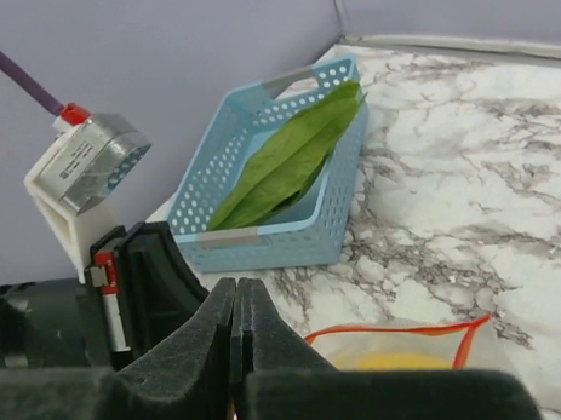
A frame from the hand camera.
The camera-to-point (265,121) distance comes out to 74.3 centimeters.
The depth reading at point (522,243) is 44.1 centimeters.
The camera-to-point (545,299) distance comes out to 39.8 centimeters.
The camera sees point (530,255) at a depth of 43.0 centimeters.
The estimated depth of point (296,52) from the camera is 85.2 centimeters.
